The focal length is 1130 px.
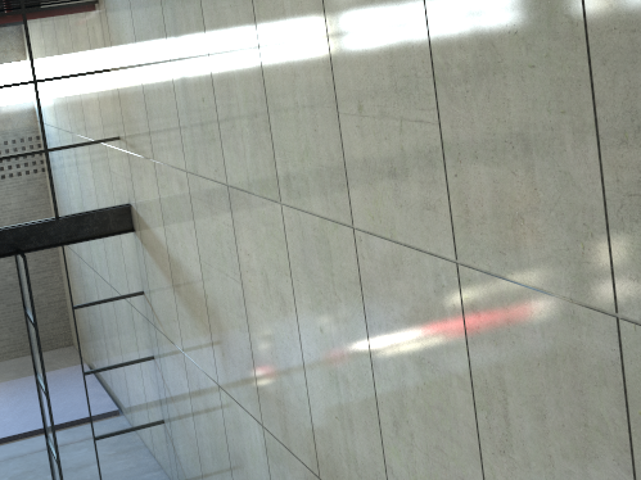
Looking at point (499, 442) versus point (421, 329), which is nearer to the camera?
point (499, 442)

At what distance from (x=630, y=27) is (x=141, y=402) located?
11447 mm

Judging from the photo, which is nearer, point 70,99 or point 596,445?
point 596,445

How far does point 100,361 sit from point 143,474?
166cm

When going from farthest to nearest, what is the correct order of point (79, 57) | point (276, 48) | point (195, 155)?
point (79, 57)
point (195, 155)
point (276, 48)

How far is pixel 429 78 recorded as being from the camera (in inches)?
242

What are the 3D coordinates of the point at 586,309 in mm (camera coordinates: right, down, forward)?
(1189, 307, 5237)

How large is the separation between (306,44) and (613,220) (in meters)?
3.35

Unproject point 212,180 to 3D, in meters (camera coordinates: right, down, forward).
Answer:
(-1.02, -0.57, 10.63)

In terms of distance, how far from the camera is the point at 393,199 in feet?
22.6

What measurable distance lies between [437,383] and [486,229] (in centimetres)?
132

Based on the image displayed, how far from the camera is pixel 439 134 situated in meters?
6.17

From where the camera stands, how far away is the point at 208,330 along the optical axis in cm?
1186

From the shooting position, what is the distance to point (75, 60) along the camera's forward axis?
13958 mm

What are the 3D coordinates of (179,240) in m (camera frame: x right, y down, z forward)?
(-1.55, 0.01, 12.32)

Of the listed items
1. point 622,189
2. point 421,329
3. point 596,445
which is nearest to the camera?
point 622,189

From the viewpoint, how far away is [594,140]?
489 centimetres

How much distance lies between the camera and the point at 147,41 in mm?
11948

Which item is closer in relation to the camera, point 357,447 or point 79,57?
point 357,447

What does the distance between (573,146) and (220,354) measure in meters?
7.07

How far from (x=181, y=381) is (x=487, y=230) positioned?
8.26 metres

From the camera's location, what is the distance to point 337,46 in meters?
7.22

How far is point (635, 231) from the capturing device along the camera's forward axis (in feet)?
15.7
